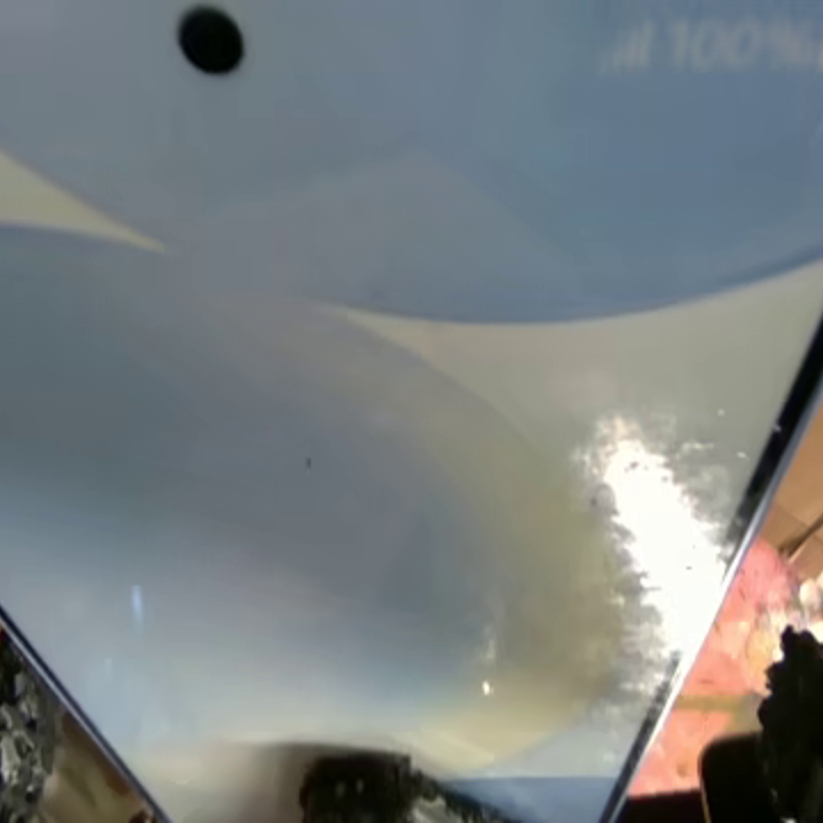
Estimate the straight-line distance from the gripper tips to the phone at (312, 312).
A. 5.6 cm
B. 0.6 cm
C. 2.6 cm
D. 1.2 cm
A. 5.6 cm
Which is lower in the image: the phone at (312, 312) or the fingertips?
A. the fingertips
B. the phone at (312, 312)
A. the fingertips
